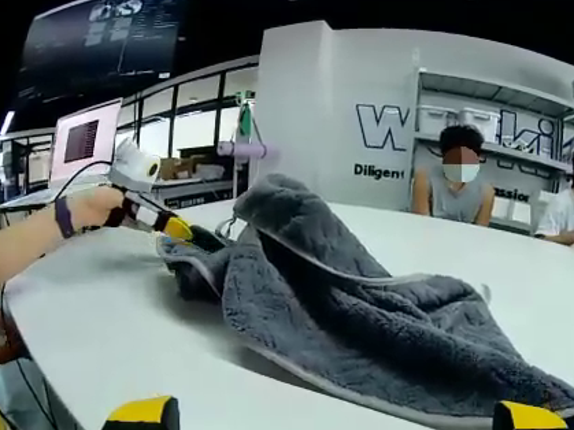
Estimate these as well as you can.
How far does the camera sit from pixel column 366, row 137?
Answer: 330 cm
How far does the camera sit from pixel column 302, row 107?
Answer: 341 cm
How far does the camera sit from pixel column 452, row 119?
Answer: 226 cm
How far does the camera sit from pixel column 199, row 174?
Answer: 327 cm
